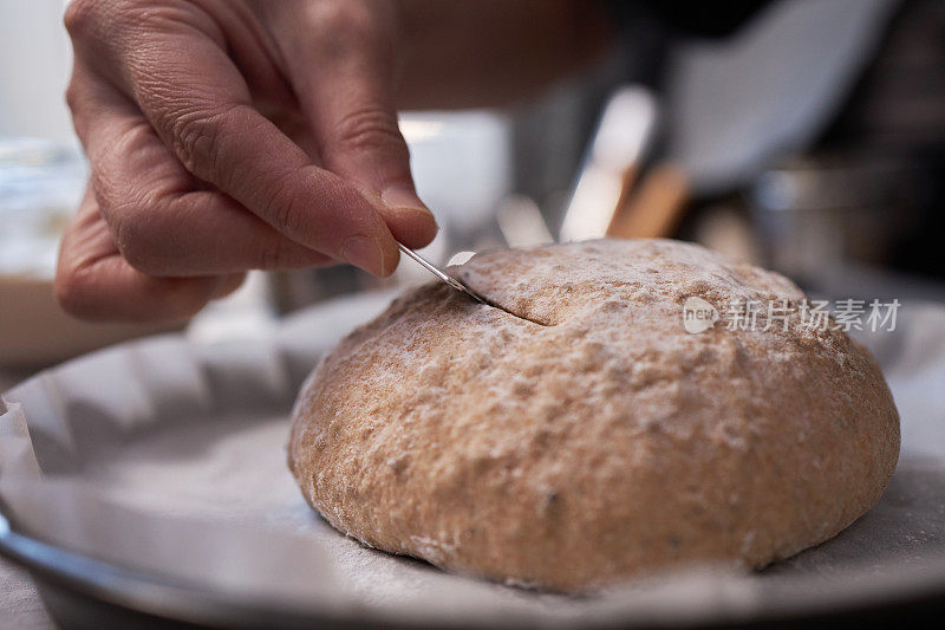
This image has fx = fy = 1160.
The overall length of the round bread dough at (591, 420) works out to 17.5 cm.
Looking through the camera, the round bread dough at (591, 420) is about 32.3 cm away.
